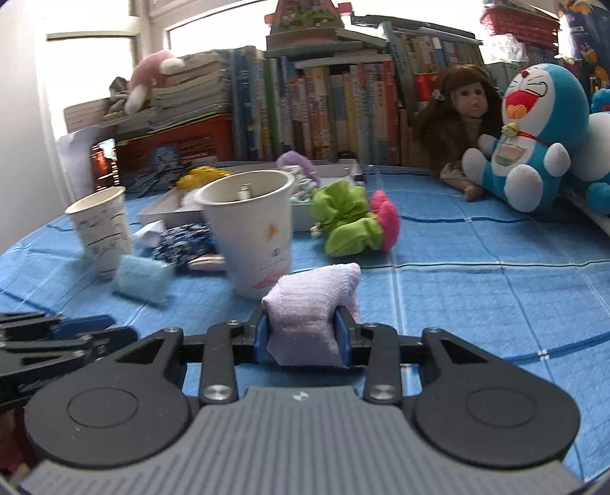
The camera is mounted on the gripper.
Prompt: Which one is closer to the lens, point (434, 459) or the lilac sock @ (313, 304), in this image? Answer in JSON.
Response: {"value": "point (434, 459)"}

Prompt: Could you estimate how much farther point (409, 115) is from the camera than point (442, 141) (inches)? Answer in JSON.
Response: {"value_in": 3.1}

Prompt: Looking at this photo, what's the depth of point (490, 440) (inches)? Answer in JSON.
Response: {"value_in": 1.3}

